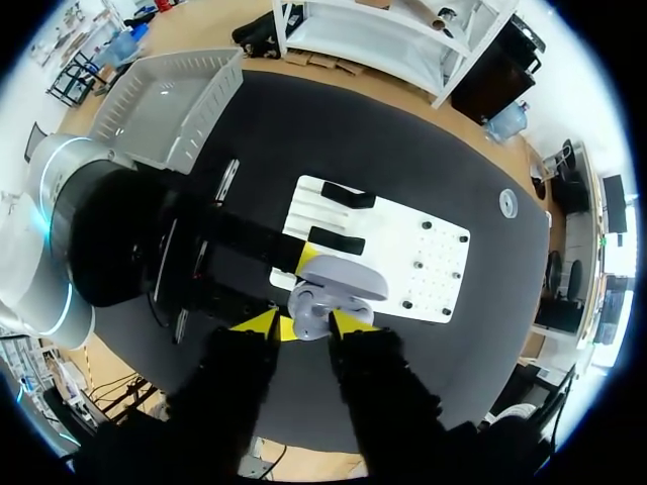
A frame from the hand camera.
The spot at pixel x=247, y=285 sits twenty-eight centimetres from the camera.
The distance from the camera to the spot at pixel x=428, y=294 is twenty-eight centimetres.
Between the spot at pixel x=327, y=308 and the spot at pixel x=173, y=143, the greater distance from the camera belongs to the spot at pixel x=173, y=143.
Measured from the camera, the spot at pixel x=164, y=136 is thirty-one centimetres away.
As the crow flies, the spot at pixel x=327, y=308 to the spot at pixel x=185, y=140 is twenty-nine centimetres.
